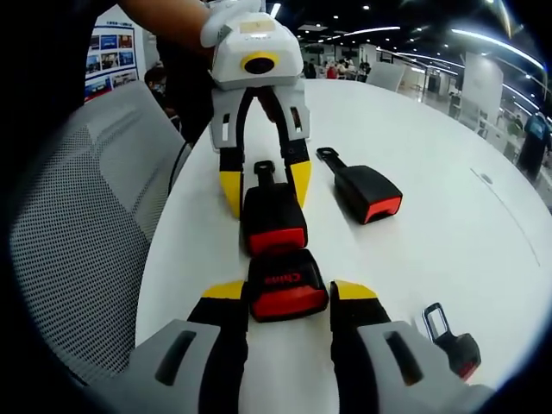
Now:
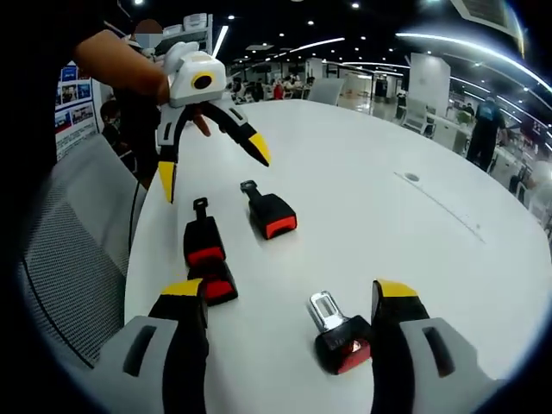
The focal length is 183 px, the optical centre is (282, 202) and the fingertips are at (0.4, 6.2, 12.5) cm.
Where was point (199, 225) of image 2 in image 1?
[265, 193]
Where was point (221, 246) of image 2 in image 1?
[303, 227]
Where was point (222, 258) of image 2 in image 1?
[303, 245]
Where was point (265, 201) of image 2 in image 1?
[358, 173]
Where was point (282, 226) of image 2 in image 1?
[384, 209]
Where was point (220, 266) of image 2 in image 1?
[305, 260]
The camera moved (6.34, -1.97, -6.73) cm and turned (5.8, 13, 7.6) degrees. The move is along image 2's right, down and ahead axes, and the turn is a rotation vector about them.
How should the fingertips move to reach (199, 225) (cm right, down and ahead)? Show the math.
In image 1: (265, 193)
Lens distortion: too large to triangulate
Depth ≈ 23.6 cm
Right of the camera ≈ -11.6 cm
Down from the camera ≈ 3.2 cm
From the fingertips = (right, down, depth) - fingertips = (-11.6, 3.2, 23.6) - (0.4, 6.2, 12.5) = (-12.0, -3.0, 11.1) cm
Between the fingers? no
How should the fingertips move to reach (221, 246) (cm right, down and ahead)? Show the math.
In image 1: (303, 227)
Lens distortion: too large to triangulate
Depth ≈ 21.7 cm
Right of the camera ≈ -7.8 cm
Down from the camera ≈ 5.5 cm
From the fingertips = (right, down, depth) - fingertips = (-7.8, 5.5, 21.7) - (0.4, 6.2, 12.5) = (-8.2, -0.7, 9.2) cm
Between the fingers? no
